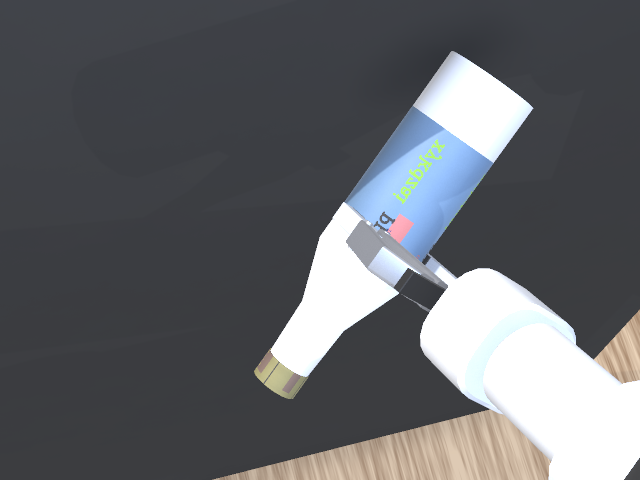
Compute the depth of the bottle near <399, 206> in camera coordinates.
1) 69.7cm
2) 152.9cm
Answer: 1)
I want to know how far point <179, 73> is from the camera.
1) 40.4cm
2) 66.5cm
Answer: 2)
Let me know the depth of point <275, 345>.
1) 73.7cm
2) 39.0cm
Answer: 1)
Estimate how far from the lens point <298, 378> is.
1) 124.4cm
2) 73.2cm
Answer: 2)
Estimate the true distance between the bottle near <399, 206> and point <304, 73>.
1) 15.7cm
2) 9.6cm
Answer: 2)
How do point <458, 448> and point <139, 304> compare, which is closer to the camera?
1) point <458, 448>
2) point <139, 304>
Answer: 2)
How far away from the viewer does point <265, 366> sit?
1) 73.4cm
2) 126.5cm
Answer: 1)
